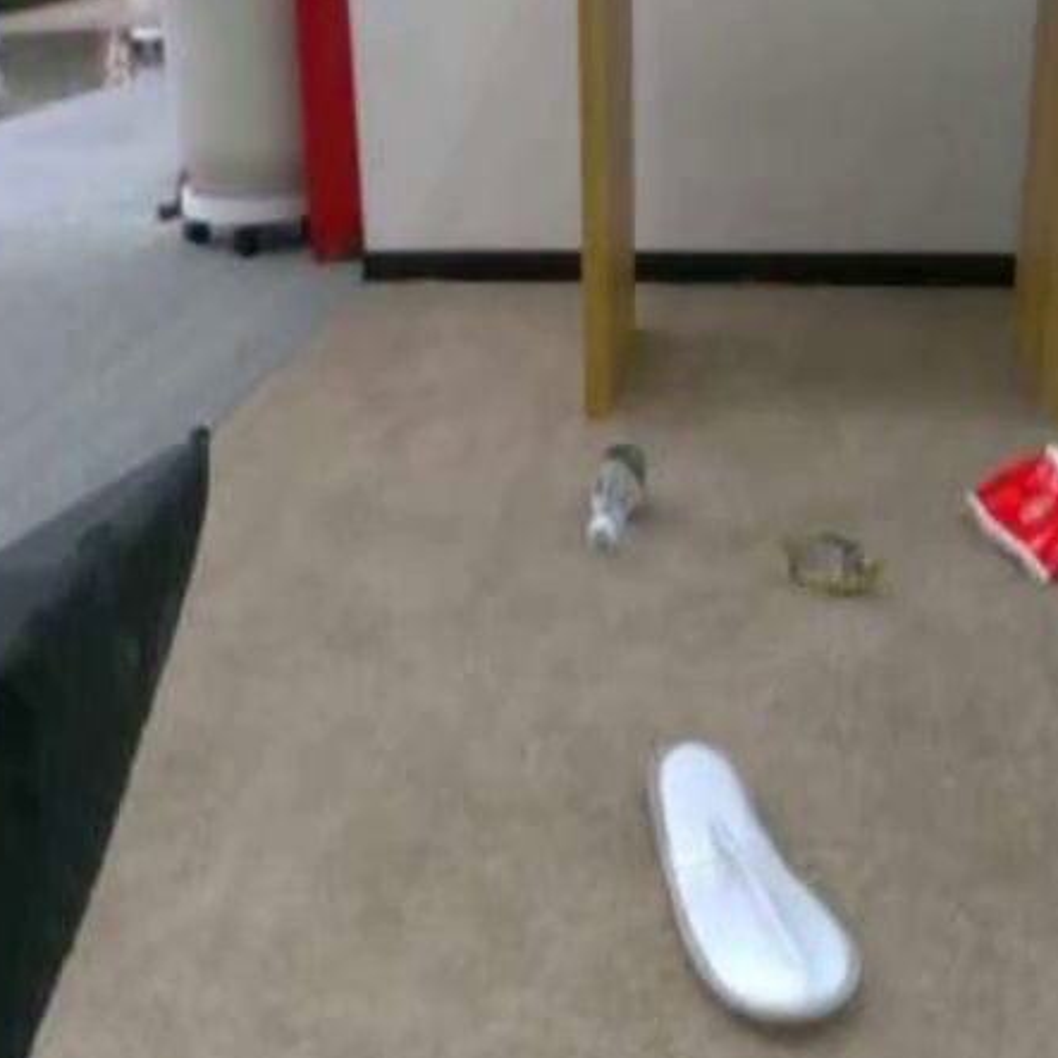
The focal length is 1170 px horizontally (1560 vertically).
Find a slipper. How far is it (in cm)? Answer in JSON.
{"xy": [765, 939], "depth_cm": 77.4}
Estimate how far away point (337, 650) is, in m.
1.16
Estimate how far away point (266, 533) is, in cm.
137.5
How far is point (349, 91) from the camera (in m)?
2.30
